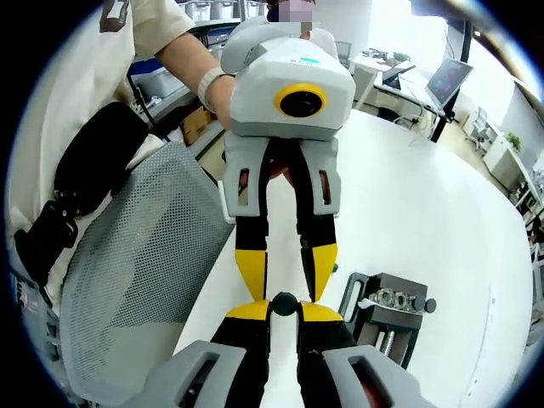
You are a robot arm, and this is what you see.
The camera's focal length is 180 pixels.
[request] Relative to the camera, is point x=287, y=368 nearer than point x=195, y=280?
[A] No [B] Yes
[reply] [B] Yes
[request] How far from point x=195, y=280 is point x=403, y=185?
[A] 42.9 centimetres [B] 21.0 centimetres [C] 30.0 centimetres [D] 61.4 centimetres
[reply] [A] 42.9 centimetres
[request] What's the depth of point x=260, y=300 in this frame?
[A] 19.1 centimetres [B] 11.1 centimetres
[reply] [B] 11.1 centimetres
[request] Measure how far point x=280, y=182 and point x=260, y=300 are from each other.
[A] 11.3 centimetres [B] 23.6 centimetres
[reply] [B] 23.6 centimetres
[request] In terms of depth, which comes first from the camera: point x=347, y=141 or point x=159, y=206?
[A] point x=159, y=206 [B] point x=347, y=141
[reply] [A] point x=159, y=206
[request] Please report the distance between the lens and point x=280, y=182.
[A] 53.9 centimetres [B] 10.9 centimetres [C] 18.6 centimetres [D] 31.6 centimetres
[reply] [D] 31.6 centimetres
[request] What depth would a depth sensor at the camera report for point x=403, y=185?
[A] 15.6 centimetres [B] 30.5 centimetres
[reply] [B] 30.5 centimetres
